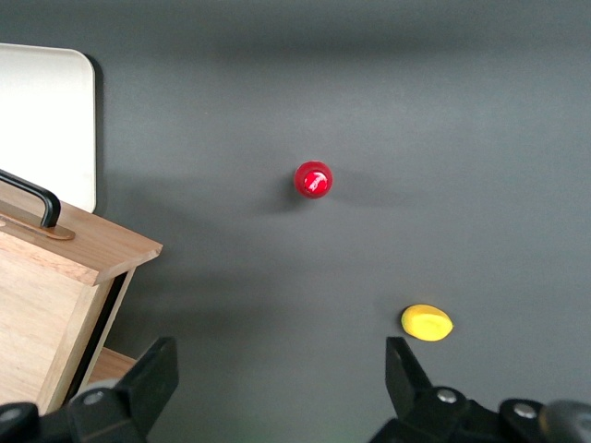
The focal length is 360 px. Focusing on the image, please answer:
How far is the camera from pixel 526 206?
609 millimetres

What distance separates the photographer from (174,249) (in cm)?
60.6

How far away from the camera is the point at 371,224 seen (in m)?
0.608

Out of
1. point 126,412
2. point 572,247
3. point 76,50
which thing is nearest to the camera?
point 126,412

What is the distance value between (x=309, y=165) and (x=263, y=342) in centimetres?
34.5

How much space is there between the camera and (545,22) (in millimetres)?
566

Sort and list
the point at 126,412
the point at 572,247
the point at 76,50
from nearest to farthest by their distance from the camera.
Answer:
the point at 126,412
the point at 76,50
the point at 572,247

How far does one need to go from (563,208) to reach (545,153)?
0.335 ft

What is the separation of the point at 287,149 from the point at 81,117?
1.102 feet

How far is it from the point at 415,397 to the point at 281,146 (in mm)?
516

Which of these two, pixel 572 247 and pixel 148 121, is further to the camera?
pixel 572 247

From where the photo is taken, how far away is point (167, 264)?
610 millimetres

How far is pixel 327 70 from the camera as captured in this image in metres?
0.569

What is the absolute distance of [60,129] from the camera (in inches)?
22.48

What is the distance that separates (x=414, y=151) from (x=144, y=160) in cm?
44.6

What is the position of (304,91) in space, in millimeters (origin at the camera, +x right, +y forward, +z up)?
(7, 573, 210)

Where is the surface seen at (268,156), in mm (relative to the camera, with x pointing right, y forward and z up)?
(-52, 587, 108)

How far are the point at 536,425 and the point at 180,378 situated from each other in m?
0.666

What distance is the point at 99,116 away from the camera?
0.571 m

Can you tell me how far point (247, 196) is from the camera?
0.596 meters

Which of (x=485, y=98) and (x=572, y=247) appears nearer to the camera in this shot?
(x=485, y=98)

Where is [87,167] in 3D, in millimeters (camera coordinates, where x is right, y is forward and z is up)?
(-349, 580, 90)

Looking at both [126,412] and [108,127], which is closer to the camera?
[126,412]
